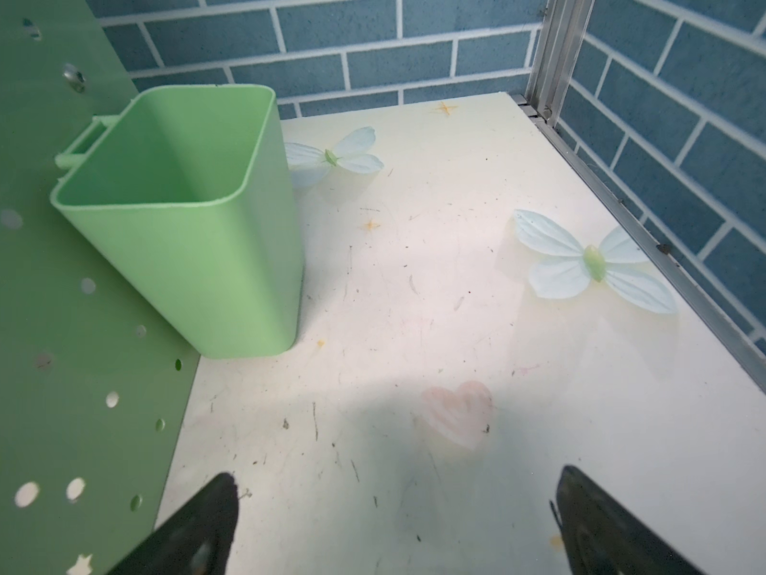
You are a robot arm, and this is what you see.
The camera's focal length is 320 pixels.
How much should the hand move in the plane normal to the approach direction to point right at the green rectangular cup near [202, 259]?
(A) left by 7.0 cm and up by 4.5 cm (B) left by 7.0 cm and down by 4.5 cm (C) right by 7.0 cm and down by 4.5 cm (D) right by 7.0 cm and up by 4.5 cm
A
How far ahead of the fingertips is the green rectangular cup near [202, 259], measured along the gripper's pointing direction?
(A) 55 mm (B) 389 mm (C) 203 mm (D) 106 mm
A
